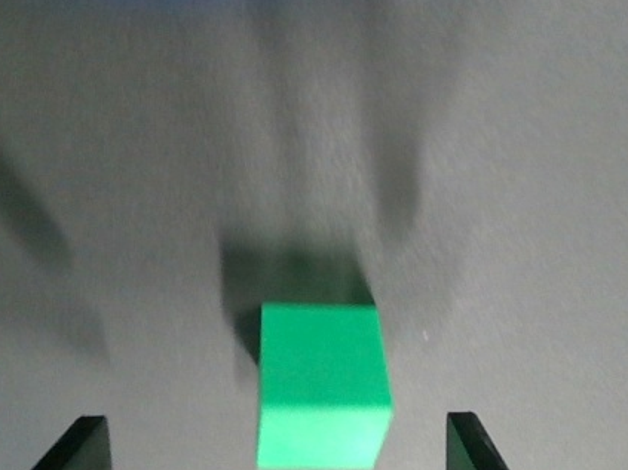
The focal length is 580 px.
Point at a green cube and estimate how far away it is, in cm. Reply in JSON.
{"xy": [327, 405], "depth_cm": 15.0}
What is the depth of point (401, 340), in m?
0.186
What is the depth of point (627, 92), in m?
0.127
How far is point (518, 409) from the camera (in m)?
0.221
